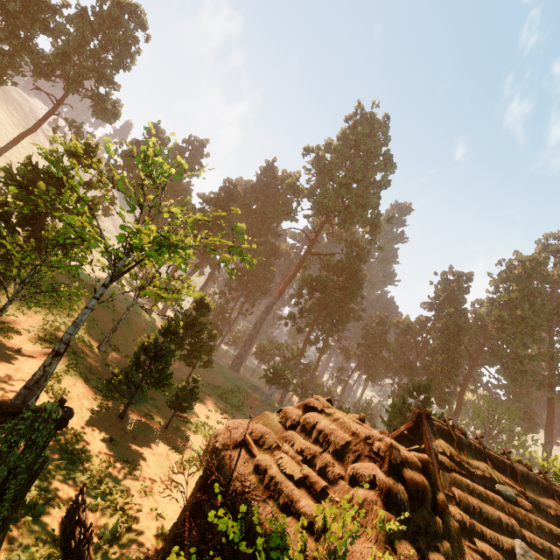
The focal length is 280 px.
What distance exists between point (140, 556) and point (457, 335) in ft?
171

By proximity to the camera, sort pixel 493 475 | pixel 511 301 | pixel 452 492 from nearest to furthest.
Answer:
pixel 452 492 < pixel 493 475 < pixel 511 301

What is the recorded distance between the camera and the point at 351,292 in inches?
1735

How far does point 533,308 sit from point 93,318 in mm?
62649

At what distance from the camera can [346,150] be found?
156 ft

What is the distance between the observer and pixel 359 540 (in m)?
5.76

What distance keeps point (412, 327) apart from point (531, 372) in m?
18.5

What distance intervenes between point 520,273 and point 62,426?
67255mm

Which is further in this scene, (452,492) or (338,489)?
(452,492)

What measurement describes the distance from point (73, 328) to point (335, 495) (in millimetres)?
12790

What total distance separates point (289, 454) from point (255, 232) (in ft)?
154

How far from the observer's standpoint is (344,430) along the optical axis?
8.43 m

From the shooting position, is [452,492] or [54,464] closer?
[54,464]

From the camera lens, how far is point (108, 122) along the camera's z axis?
33.0m

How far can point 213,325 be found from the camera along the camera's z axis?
47938 millimetres

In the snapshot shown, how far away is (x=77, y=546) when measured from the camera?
7.23 metres

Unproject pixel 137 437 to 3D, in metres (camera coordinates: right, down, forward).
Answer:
(-7.78, 8.59, 15.31)

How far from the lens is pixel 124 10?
1321 inches

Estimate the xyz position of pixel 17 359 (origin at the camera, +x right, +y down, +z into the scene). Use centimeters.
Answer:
(-1452, 439, 1552)

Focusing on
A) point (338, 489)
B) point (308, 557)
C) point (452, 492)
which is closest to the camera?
point (308, 557)

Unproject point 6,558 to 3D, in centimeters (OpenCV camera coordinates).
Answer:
(-656, 669, 672)

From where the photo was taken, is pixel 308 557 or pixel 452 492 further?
pixel 452 492

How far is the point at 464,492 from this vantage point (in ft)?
37.2
